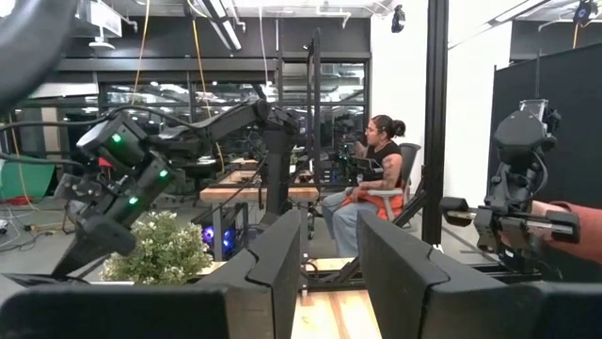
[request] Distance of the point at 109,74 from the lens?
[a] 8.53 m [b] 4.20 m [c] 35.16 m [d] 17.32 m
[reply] b
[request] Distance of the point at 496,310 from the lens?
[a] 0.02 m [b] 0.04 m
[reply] b
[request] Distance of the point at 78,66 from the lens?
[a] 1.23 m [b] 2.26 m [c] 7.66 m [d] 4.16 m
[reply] d
